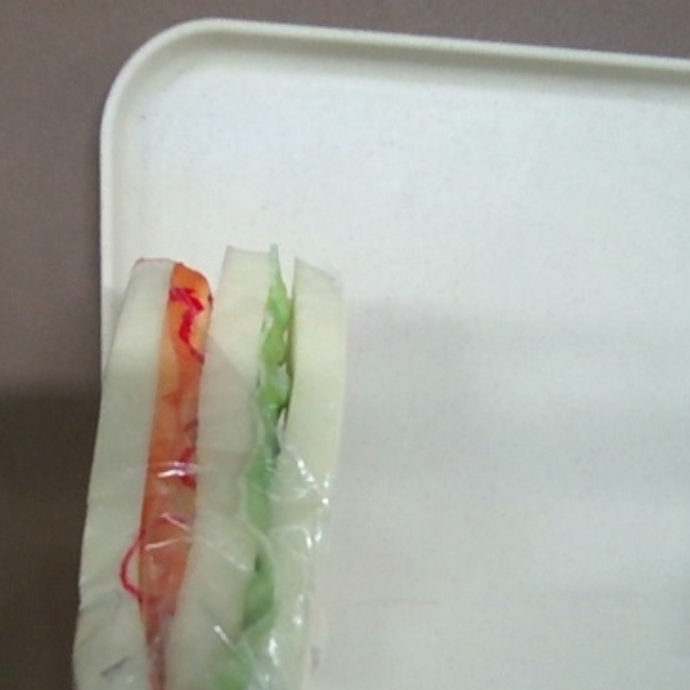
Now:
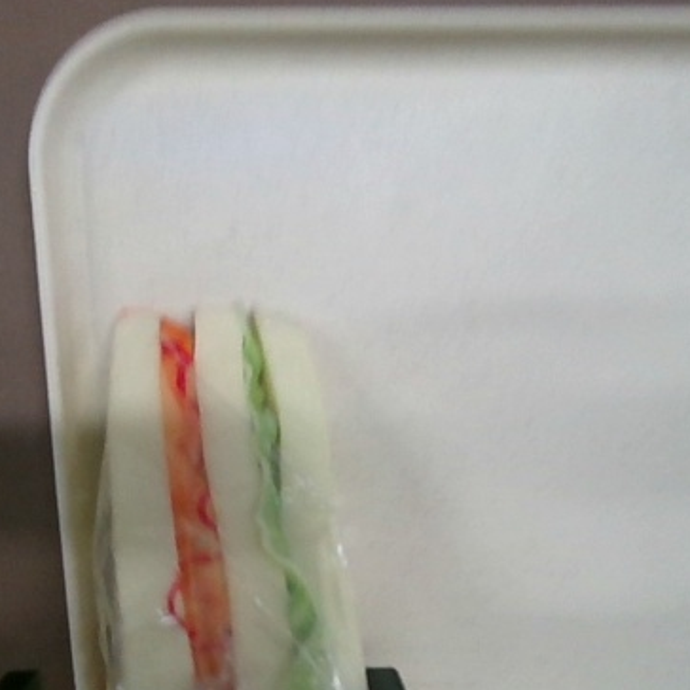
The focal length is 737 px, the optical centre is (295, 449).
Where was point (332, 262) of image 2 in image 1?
[345, 239]
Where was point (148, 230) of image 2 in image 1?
[194, 199]
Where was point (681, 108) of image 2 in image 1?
[641, 135]
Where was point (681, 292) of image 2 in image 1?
[629, 287]
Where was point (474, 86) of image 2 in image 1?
[474, 101]
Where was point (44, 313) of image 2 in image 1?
[102, 262]
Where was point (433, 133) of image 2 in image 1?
[437, 137]
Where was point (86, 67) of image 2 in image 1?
[154, 57]
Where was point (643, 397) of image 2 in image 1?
[591, 371]
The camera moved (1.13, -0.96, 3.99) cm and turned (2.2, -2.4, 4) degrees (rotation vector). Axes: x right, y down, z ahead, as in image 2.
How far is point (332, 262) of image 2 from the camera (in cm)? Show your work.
In image 1: (345, 239)
Lens distortion: small
With the camera's turn undone = (345, 239) rotated by (-2.2, 2.4, -4) degrees = (362, 265)
Parallax in x = 362 - 332 = 30 px
Pixels from centre = 362 - 295 = 67 px
Depth = (focal length * move right - pixels from centre * move ahead) / parallax = (737 * 1.13 - 67 * 3.99) / 30 = (832.81 - 267.33) / 30 = 565.48 / 30 = 18.8 cm
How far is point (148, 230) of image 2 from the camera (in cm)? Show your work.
In image 1: (194, 199)
Lens distortion: small
With the camera's turn undone = (194, 199) rotated by (-2.2, 2.4, -4) degrees = (210, 238)
Parallax in x = 210 - 148 = 62 px
Pixels from centre = 210 - 295 = -85 px
Depth = (focal length * move right - pixels from centre * move ahead) / parallax = (737 * 1.13 - (-85) * 3.99) / 62 = (832.81 - (-339.15)) / 62 = 1171.96 / 62 = 18.9 cm
